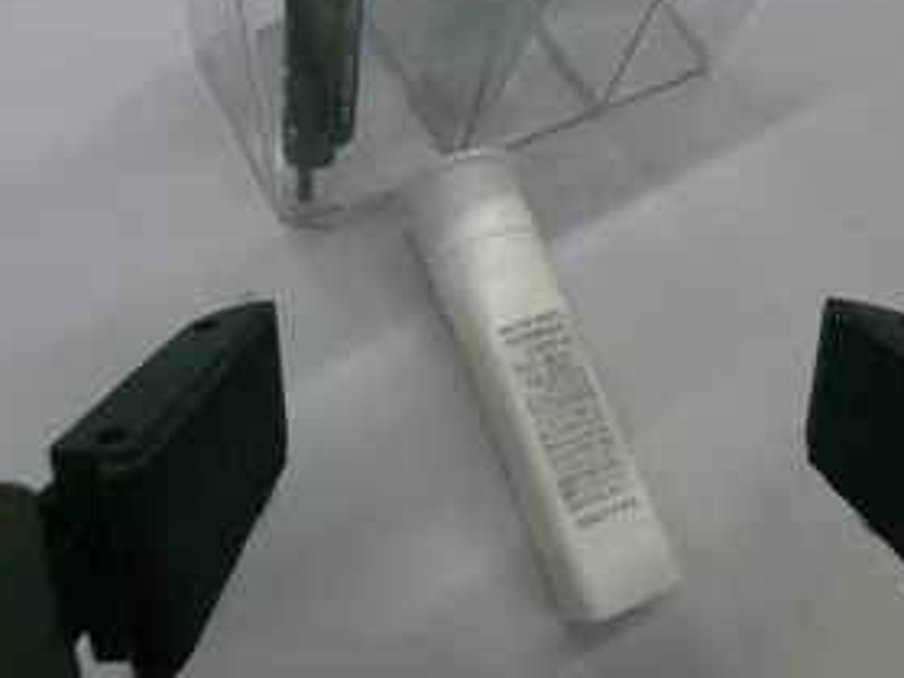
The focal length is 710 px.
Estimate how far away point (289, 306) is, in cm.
14.8
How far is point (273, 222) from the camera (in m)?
0.15
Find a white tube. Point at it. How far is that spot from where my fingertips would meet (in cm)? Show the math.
Where the fingertips would meet: pixel (552, 336), depth: about 11.4 cm
White tube: pixel (591, 514), depth: about 12.1 cm
Ahead = object depth - fingertip depth = 12.1 - 11.4 = 0.7 cm
Right of the fingertips: about 0.7 cm
Down from the fingertips: about 3.1 cm
Distance = sqrt(ahead^2 + right^2 + down^2) = sqrt(0.7^2 + 0.7^2 + 3.1^2) = 3.3 cm
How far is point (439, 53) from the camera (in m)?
0.12
